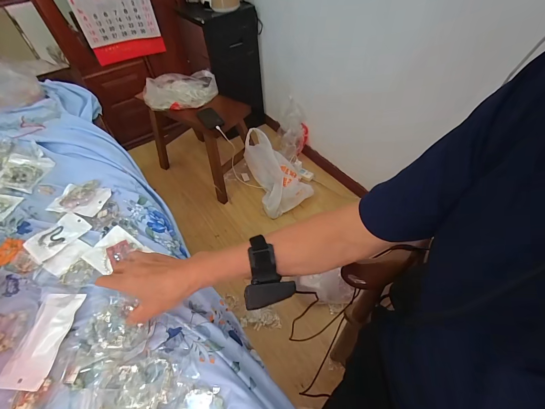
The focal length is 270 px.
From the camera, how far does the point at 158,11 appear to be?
143.2cm

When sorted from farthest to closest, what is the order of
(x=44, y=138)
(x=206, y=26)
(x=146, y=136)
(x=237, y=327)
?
(x=146, y=136), (x=206, y=26), (x=44, y=138), (x=237, y=327)

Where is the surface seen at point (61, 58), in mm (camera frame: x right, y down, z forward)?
(-1144, -792, 1447)

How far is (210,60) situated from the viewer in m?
1.55

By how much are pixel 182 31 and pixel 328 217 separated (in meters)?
1.67

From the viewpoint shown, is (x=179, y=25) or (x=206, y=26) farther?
(x=179, y=25)

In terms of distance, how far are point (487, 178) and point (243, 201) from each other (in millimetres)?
1291

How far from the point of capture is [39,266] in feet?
1.56

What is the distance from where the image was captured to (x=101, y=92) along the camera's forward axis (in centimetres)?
151.4

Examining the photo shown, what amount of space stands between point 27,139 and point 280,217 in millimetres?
996

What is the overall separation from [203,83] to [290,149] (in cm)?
56.7

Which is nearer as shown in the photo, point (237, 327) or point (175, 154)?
point (237, 327)

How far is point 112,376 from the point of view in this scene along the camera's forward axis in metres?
0.35

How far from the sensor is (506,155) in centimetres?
21.3

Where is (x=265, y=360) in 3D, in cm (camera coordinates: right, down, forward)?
(-2.5, 56.4, 96.1)

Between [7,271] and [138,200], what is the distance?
245mm

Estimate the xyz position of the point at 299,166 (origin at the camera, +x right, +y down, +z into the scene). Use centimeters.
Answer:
(15.5, -21.8, 152.8)

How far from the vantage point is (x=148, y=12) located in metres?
1.38

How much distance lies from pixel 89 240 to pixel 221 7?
1457 mm

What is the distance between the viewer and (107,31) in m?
1.37

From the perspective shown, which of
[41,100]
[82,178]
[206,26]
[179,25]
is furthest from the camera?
[179,25]

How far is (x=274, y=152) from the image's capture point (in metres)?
1.43

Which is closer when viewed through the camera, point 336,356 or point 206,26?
point 336,356
